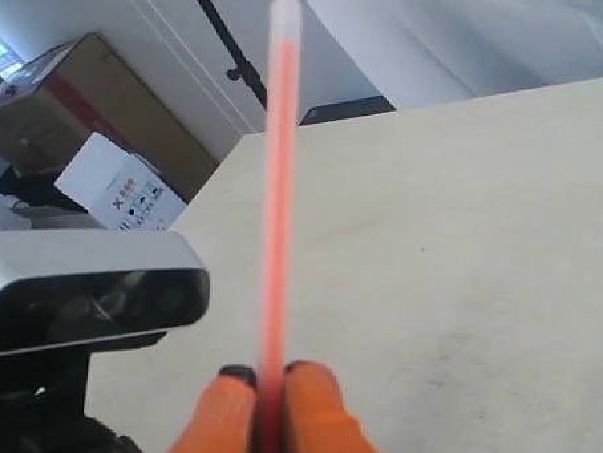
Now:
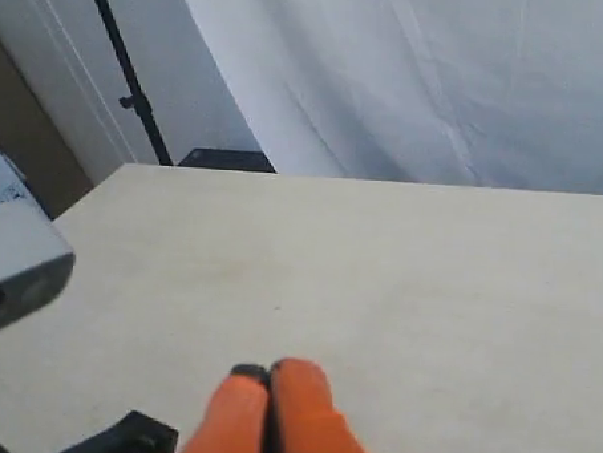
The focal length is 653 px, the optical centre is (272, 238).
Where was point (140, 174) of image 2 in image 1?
[260, 143]
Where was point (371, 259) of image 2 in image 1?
[519, 179]
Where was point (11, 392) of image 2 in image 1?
[179, 372]
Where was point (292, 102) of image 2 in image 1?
[402, 32]
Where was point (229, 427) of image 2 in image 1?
on the gripper
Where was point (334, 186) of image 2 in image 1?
[462, 110]
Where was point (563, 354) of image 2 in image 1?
out of view
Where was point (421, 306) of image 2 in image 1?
[588, 218]
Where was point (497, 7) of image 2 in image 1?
out of view
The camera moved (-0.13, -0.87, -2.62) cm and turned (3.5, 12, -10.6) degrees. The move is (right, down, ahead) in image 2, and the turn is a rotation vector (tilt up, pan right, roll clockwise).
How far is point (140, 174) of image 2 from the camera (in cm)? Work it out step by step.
Same point in image 1: (260, 143)
Lens distortion: small
With the camera's turn undone = (260, 143) rotated by (-3.5, -12, 10.6) degrees = (136, 168)
Parallax in y = 168 − 174 = -6 px, too small to triangulate
Depth ≈ 111.3 cm
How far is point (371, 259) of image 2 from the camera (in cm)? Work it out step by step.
Same point in image 1: (519, 179)
Lens distortion: small
With the camera's turn undone = (519, 179) rotated by (-3.5, -12, 10.6) degrees = (375, 253)
Parallax in y = 253 − 259 = -6 px, too small to triangulate
Depth ≈ 71.3 cm
